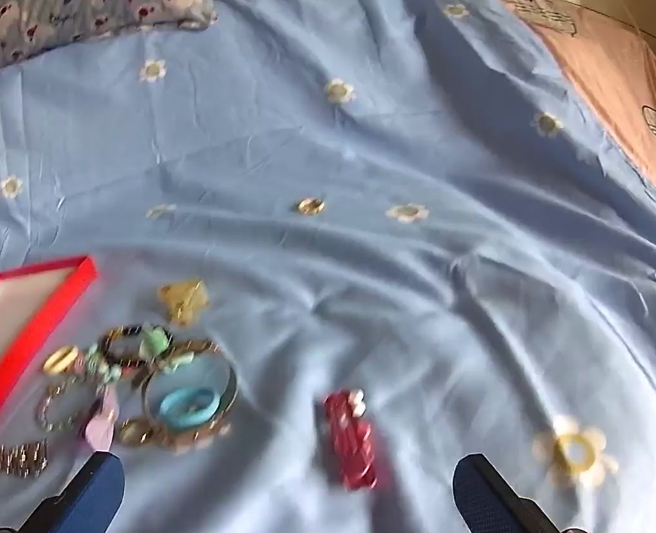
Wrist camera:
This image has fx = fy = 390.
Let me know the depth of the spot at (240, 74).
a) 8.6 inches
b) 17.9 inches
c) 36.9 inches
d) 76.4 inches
b) 17.9 inches
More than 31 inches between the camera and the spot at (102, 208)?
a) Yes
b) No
b) No
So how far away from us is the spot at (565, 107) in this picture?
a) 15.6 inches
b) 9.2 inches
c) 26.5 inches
a) 15.6 inches
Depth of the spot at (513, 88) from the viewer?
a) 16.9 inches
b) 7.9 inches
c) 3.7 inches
a) 16.9 inches
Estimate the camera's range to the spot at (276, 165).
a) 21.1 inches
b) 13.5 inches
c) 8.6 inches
a) 21.1 inches
